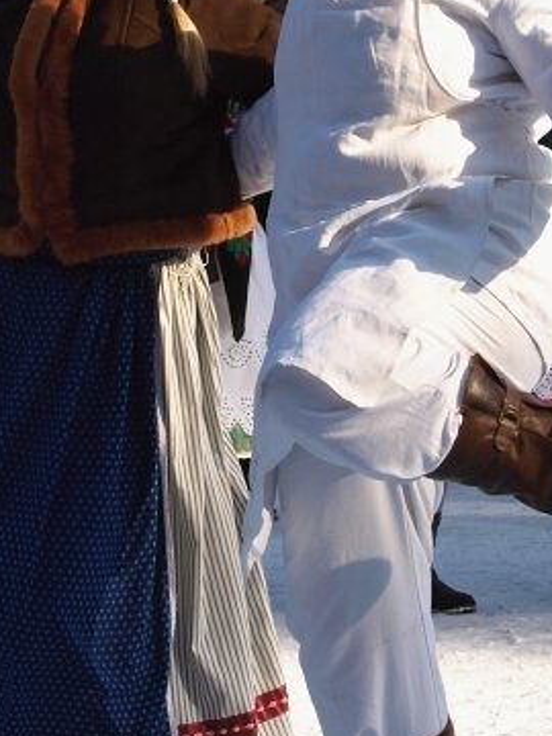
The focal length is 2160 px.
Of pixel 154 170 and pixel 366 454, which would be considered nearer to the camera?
pixel 366 454

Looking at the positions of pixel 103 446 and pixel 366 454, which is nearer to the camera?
pixel 366 454

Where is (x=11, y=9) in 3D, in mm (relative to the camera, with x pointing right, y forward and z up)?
(-412, 3336, 559)

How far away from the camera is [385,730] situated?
2862mm

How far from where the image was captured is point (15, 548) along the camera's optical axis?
3.17 meters

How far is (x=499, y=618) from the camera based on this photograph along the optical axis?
5429 mm

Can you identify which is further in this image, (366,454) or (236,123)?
(236,123)

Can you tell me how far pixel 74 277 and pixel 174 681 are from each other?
62 centimetres

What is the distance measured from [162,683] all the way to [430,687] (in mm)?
435

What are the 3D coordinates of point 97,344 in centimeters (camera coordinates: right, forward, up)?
(-27, 321, 3)

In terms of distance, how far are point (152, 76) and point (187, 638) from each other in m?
0.83

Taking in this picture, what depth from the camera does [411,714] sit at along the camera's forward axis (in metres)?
2.87

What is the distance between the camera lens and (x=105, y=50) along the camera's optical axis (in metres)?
3.22

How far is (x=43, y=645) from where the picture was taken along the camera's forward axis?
3.13 meters

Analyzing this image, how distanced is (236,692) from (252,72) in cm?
93

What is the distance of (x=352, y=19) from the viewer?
2.84 metres

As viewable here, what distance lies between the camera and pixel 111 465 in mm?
3171

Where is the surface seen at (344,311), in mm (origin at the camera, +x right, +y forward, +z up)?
(85, 2697, 70)

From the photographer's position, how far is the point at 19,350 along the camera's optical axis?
3229 millimetres

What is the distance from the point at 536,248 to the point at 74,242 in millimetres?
717

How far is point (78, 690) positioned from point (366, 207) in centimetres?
84
